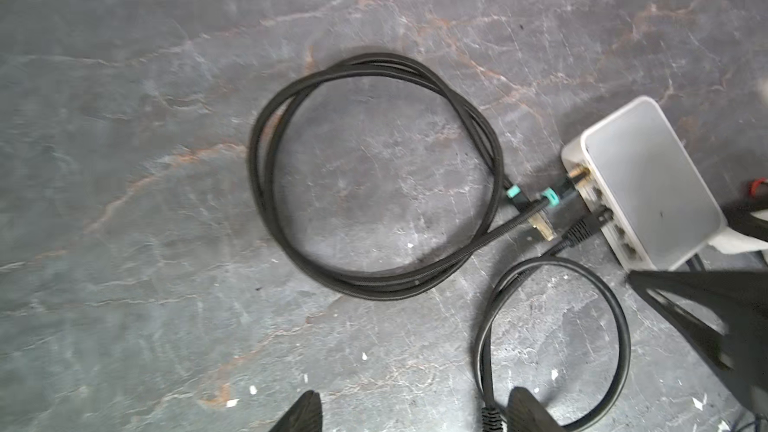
Tool tip moves 7cm along its heading. Still short of the loose gold plug at column 542, row 227 afterwards? Write 1 for yes and 0 for no. 1
lateral delta fingertips to the loose gold plug at column 542, row 227
No need to be exact. Tell me briefly. From here, 9cm right.
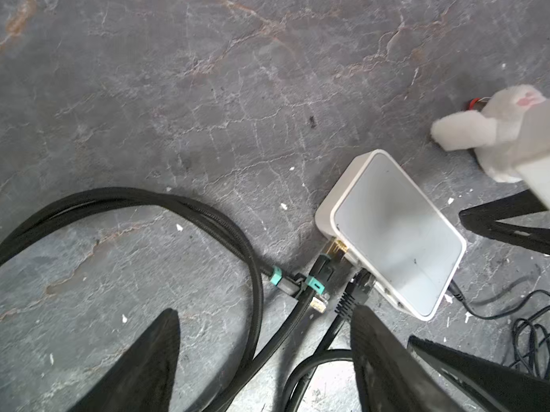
Tool tip moves 12cm along its heading. Still short of the switch at column 392, row 232 afterwards? Write 1 for yes and 0 for no. 0
lateral delta fingertips to the small white plush toy at column 483, row 129
No need to be exact. Tell me briefly. From here, 18cm right.
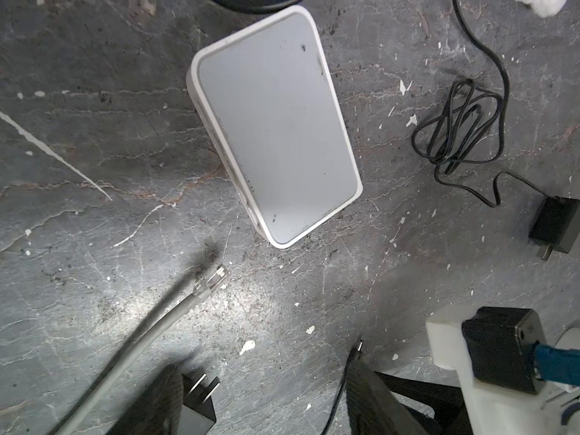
Tool tip moves 40cm along its heading. Still short of the black adapter at column 559, row 226 afterwards? Write 1 for yes and 0 for no. 0
lateral delta fingertips to the black adapter at column 559, row 226
No need to be exact. Tell me briefly. From here, 32cm right.
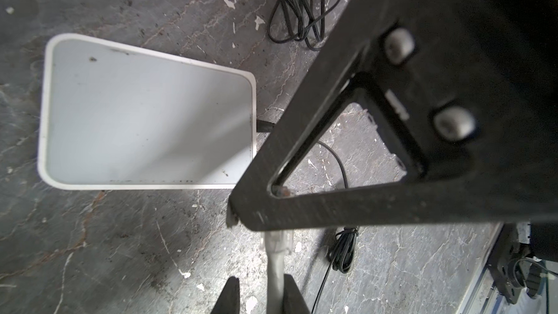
Tool tip moves 3cm along its heading. Still short of the flat white plastic switch box at column 148, row 122 afterwards? Write 1 for yes and 0 for no. 1
lateral delta fingertips to the flat white plastic switch box at column 148, row 122
No need to be exact. Tell me briefly. From here, 6cm left.
